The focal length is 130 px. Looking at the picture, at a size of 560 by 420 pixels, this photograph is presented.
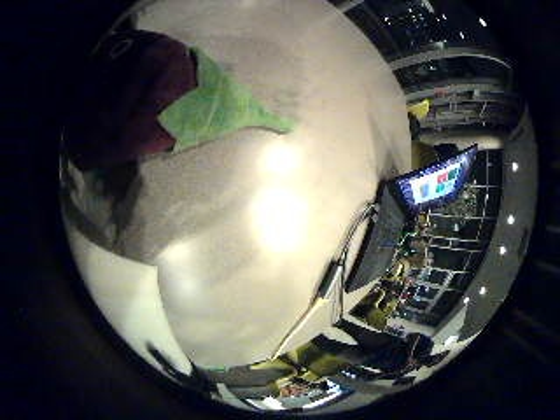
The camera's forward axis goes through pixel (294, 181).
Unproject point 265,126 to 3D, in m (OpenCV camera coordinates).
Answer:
(-0.029, -0.045, 0.114)

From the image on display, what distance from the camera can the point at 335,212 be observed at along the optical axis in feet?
0.59

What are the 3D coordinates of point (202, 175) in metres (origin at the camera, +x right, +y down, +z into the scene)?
(-0.074, 0.000, 0.088)

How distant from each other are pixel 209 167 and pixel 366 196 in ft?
0.84

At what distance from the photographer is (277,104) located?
124 mm

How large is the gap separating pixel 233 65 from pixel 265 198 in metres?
0.13

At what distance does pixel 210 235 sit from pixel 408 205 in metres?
0.51

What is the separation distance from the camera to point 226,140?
3.87 inches

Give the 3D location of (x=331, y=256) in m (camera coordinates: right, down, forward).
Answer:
(0.054, 0.125, 0.180)

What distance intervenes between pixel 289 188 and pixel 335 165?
78 millimetres

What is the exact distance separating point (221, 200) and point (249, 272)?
0.08 meters

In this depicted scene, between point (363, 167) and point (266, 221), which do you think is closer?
point (266, 221)

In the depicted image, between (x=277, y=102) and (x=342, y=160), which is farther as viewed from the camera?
(x=342, y=160)

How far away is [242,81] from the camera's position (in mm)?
101

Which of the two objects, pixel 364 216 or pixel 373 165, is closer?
pixel 364 216

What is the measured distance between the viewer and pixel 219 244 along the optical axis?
0.09m

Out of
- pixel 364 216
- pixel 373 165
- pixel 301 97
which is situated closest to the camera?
pixel 301 97

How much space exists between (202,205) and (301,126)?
0.410 feet

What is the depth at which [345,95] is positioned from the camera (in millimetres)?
193

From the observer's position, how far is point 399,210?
355mm

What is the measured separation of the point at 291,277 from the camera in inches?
5.43

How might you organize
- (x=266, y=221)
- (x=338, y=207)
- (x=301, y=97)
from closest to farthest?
(x=266, y=221) < (x=301, y=97) < (x=338, y=207)

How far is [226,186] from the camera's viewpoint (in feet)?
0.33
